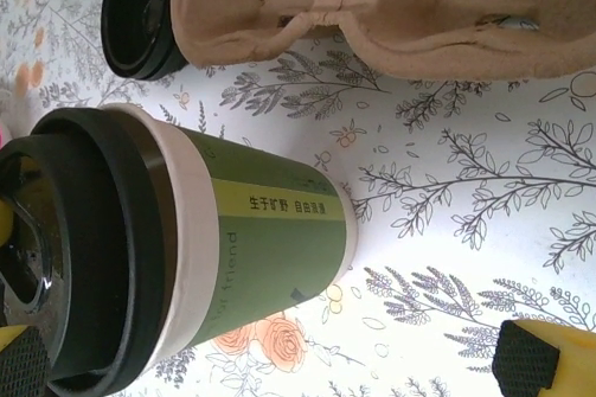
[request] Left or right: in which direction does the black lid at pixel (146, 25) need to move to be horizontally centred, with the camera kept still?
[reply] right
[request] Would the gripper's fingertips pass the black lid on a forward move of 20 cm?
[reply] no
